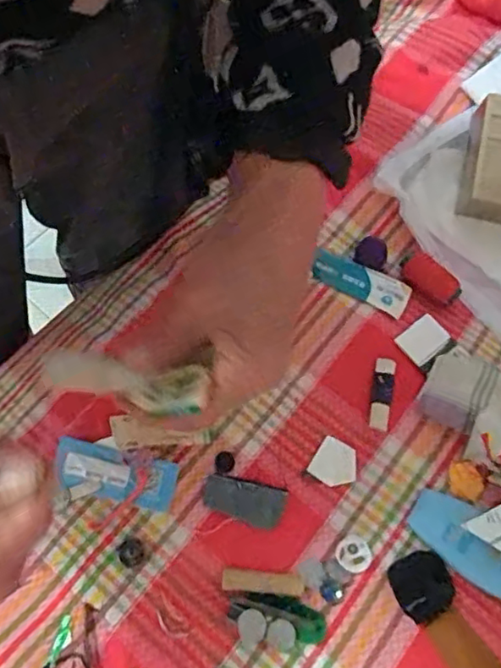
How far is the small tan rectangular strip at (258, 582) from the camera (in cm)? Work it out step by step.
Edges: (221, 580), (304, 584)
Real span ≈ 5.6 cm
Apparent span = √((304 - 221)² + (584 - 580)²) = 83 px
Focal length ≈ 600 px
Depth = focal length × real span / apparent span = 600 × 5.6 / 83 = 40.5 cm
